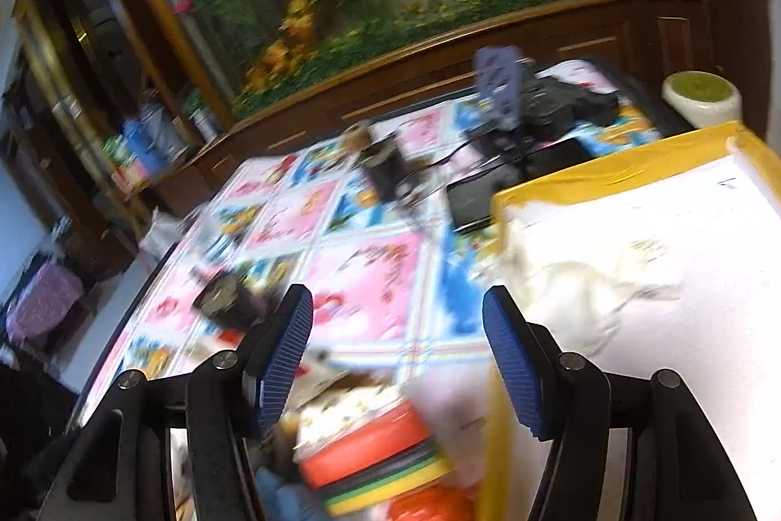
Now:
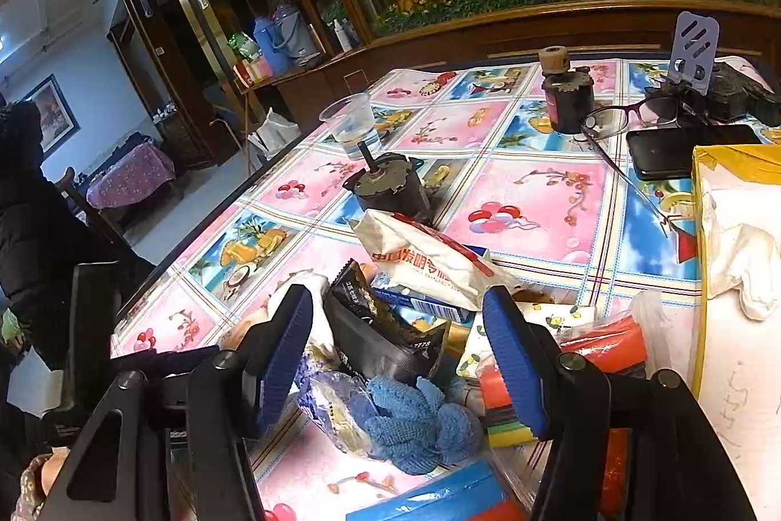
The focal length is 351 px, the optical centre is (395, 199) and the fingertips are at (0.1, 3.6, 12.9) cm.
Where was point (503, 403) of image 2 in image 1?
[345, 474]
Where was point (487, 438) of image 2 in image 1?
[327, 508]
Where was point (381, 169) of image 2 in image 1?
[217, 287]
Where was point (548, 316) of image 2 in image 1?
[357, 402]
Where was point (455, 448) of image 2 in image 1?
out of view
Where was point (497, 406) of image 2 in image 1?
[335, 479]
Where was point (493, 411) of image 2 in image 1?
[330, 485]
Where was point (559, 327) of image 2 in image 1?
[364, 411]
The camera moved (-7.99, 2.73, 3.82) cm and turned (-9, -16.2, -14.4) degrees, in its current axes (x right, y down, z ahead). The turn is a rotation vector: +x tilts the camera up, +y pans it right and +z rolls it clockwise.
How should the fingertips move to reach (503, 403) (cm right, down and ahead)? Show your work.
Match in image 1: (345, 474)
Lens distortion: too large to triangulate
Depth: about 14.0 cm
Right of the camera: about 5.1 cm
Down from the camera: about 9.7 cm
Offset = (right, down, depth) - fingertips = (5.1, 9.7, 14.0) - (0.1, 3.6, 12.9) = (5.0, 6.1, 1.1) cm
Between the fingers? no
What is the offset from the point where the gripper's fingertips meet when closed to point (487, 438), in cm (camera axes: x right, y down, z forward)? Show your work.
Match in image 1: (327, 508)
Lens distortion: too large to triangulate
Depth: about 14.0 cm
Right of the camera: about 4.5 cm
Down from the camera: about 11.8 cm
Offset = (right, down, depth) - fingertips = (4.5, 11.8, 14.0) - (0.1, 3.6, 12.9) = (4.4, 8.2, 1.1) cm
Between the fingers? no
